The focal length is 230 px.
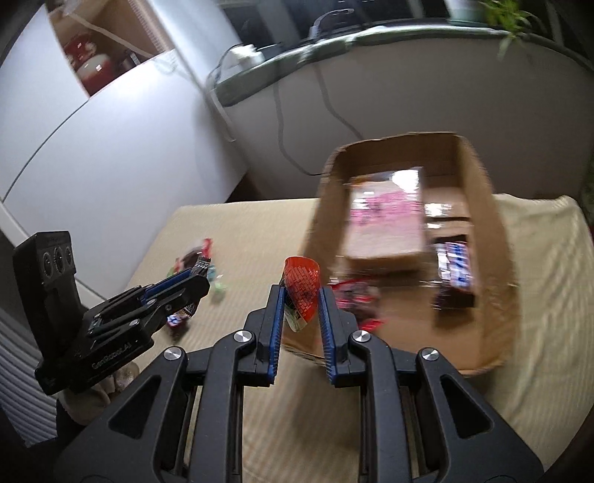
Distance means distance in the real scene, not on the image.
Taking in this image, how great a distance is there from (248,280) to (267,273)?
1.13 inches

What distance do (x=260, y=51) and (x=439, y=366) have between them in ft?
2.27

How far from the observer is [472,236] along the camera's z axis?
0.630 ft

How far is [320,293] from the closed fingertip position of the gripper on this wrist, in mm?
25

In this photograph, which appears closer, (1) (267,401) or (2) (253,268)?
(1) (267,401)

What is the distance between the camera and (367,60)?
37.3 cm

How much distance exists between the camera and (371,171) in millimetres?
300

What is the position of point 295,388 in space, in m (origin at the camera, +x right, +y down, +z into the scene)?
(-0.002, 0.148, 0.184)

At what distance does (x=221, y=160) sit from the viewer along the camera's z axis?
2.278 feet

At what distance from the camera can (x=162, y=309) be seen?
130mm

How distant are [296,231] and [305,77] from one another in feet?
1.30

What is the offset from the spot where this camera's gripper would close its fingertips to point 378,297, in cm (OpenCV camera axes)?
(7.4, 2.2, 6.8)

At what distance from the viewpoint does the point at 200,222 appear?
1.440ft

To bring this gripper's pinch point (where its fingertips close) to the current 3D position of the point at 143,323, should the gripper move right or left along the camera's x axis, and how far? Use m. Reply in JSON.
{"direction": "left", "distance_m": 0.097}

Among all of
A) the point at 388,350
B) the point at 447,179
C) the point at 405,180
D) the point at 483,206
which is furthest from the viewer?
the point at 447,179

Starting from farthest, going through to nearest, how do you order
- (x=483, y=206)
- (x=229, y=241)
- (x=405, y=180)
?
(x=229, y=241)
(x=405, y=180)
(x=483, y=206)

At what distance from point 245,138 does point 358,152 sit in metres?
0.50

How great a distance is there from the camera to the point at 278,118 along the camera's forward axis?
57.4 centimetres

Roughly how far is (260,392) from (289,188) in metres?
0.68

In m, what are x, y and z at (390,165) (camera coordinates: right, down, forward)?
(0.126, -0.094, 0.286)

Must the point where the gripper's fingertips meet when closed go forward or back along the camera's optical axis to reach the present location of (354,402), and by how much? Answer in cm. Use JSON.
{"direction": "forward", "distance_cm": 2.5}

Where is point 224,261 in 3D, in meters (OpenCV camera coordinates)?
(-0.113, 0.042, 0.336)

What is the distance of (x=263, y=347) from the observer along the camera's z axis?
0.07 meters

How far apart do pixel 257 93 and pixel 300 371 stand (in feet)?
2.06

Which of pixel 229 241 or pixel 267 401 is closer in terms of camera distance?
pixel 267 401

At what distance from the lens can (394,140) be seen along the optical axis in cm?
25.8

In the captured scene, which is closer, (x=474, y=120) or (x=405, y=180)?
(x=405, y=180)
